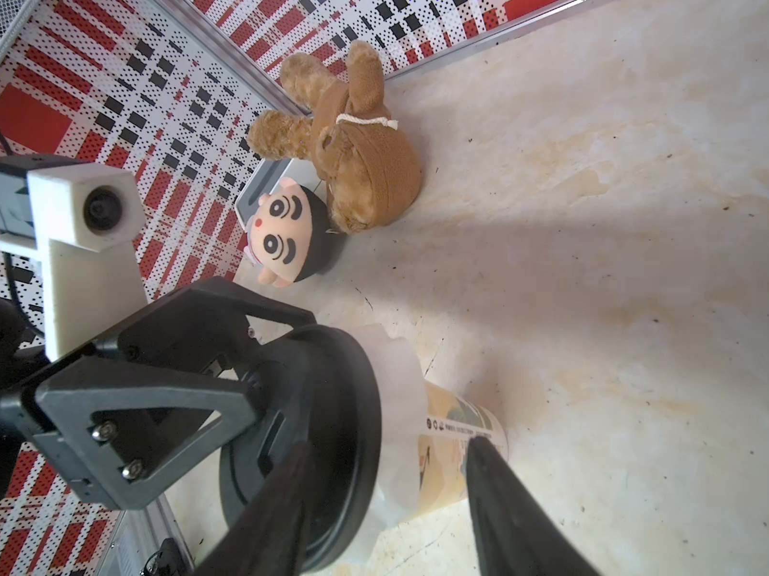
The gap between the jaw tips and the black round lid located at column 310, row 373 is about 0.049 m.
